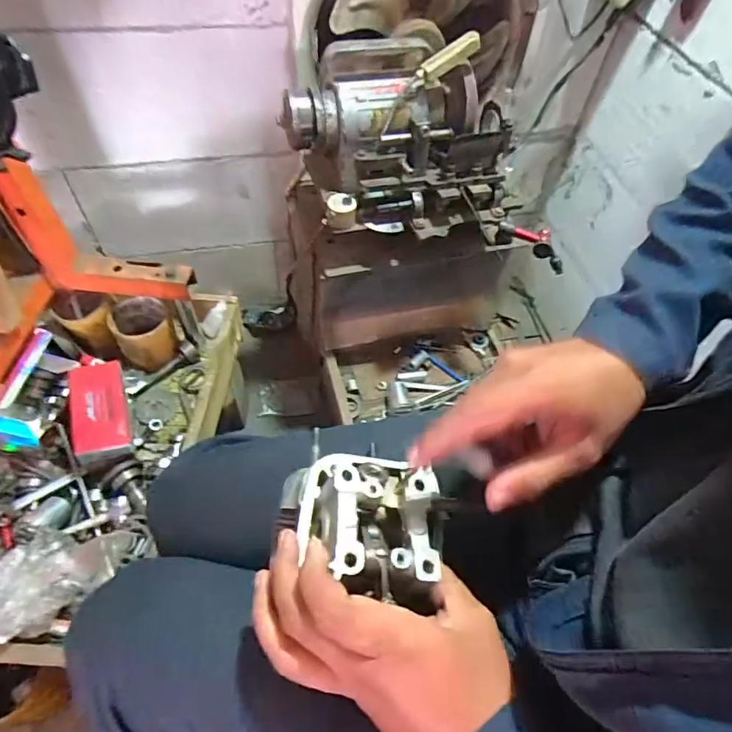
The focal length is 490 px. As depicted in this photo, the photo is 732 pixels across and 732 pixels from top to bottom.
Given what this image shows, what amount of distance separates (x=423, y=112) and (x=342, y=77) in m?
0.114

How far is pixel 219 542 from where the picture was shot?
444 mm

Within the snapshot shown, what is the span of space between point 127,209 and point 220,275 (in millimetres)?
234

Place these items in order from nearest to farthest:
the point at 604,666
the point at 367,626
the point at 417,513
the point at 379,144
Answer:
the point at 604,666 → the point at 367,626 → the point at 417,513 → the point at 379,144

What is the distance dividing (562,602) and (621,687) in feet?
0.372

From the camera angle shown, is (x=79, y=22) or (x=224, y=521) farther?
(x=79, y=22)

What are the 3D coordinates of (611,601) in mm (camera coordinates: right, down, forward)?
(138, 132, 275)

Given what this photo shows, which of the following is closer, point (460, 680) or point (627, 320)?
point (460, 680)

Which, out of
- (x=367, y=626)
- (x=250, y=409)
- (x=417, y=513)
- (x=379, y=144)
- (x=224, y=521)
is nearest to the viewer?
(x=367, y=626)

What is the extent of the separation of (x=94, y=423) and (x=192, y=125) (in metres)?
0.535

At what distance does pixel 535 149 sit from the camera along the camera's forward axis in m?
1.014

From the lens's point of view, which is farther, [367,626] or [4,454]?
[4,454]

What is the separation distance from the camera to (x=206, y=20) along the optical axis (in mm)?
681

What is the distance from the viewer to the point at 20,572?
51.1cm

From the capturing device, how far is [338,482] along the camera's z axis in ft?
1.000

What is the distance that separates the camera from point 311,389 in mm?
1115

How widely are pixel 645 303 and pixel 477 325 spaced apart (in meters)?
0.600

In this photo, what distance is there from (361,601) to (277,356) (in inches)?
37.72

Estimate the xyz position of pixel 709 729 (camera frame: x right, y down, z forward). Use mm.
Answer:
(114, 121, 163)

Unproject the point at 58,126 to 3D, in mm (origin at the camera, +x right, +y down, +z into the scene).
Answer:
(-484, -377, 772)

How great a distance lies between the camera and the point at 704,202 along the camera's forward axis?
0.338 m

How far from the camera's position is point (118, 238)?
3.087 ft

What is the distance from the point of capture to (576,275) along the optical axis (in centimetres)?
112.5
